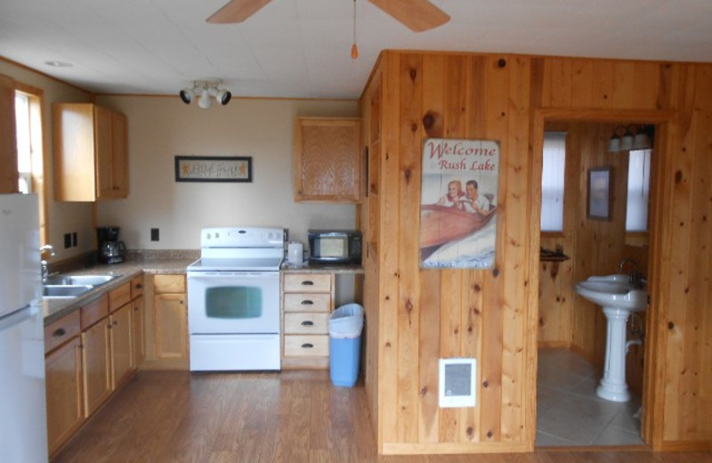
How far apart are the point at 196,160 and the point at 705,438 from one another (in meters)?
4.31

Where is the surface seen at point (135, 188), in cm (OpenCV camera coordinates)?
(-196, -38, 467)

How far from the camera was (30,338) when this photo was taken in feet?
8.02

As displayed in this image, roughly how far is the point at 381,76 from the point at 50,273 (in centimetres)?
278

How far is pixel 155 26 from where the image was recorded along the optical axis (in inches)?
101

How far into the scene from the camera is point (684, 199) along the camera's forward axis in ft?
10.2

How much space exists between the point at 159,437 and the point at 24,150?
222cm

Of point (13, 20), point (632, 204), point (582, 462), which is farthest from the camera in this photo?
point (632, 204)

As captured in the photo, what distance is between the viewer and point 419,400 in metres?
3.09

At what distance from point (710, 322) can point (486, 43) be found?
2165 mm

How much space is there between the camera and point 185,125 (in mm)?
4656

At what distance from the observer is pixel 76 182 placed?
399cm

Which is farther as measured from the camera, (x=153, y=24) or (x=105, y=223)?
(x=105, y=223)

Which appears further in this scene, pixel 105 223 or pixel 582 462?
pixel 105 223

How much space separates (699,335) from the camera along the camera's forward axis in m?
3.18

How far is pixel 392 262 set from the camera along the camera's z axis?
119 inches

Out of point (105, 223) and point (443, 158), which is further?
point (105, 223)

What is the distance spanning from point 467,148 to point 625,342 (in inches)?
82.4

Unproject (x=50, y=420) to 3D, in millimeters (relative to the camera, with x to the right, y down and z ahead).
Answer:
(-1644, 1017, 2818)

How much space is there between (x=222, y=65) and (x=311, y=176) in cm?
131

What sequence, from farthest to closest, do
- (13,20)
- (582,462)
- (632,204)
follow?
(632,204) → (582,462) → (13,20)

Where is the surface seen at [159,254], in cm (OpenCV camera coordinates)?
(-177, 21, 474)

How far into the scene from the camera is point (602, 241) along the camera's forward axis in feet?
15.0
